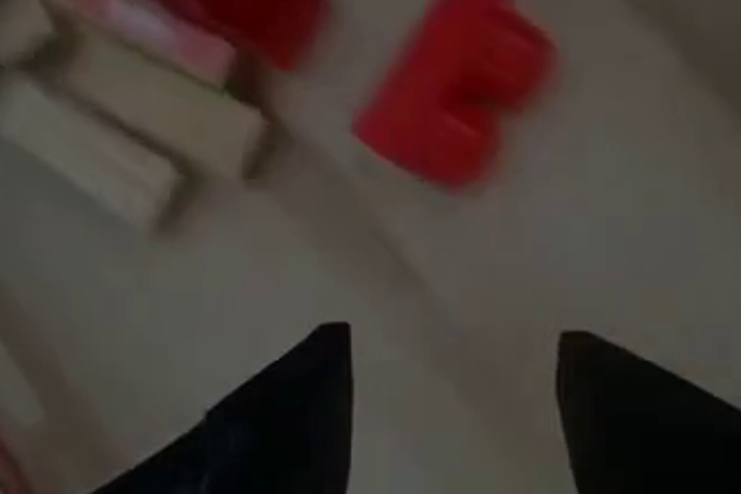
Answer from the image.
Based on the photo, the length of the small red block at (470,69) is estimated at 6.0 centimetres.
